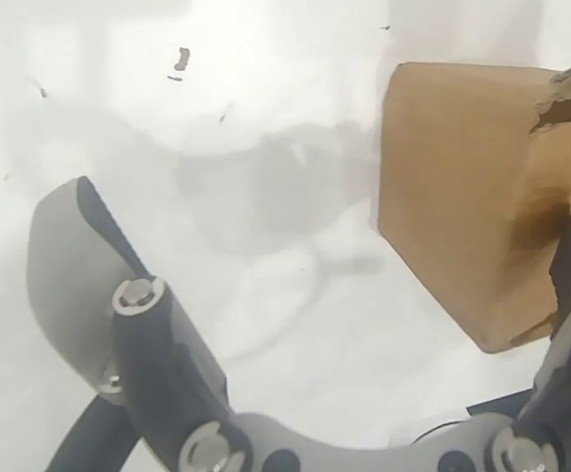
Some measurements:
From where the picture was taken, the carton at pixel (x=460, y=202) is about 4.9 inches away.
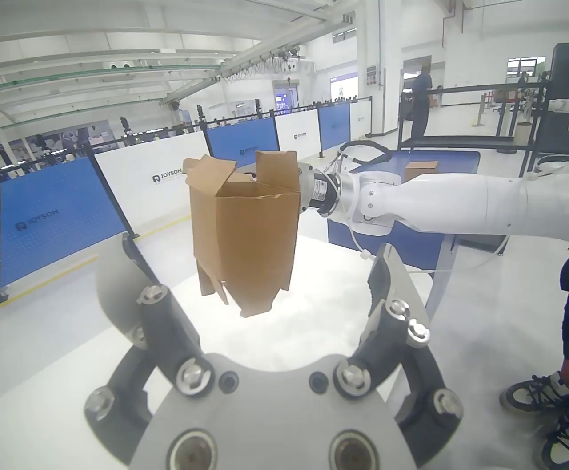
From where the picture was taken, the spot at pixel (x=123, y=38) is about 163.0 inches away.
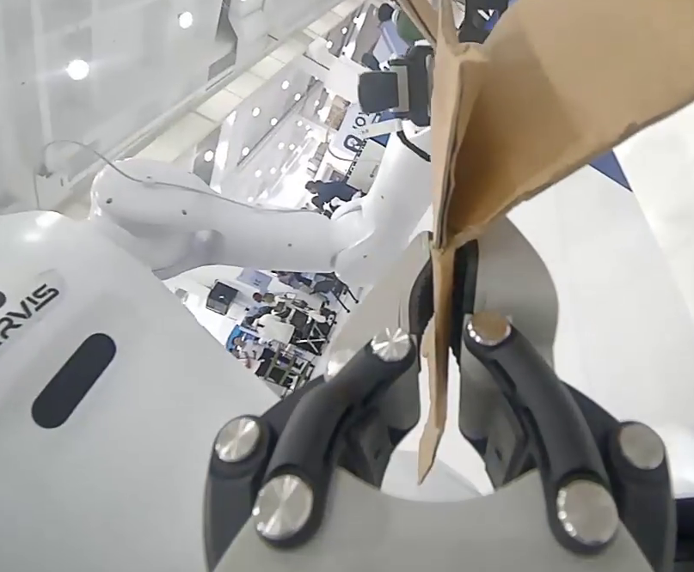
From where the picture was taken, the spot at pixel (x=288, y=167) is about 252.7 inches away.
